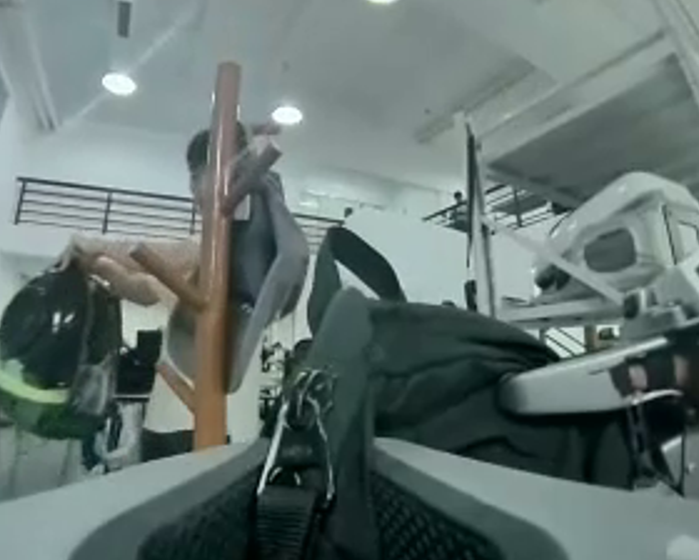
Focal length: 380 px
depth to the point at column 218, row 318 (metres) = 0.36
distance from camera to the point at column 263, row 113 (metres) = 6.10
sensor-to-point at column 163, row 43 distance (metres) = 4.35
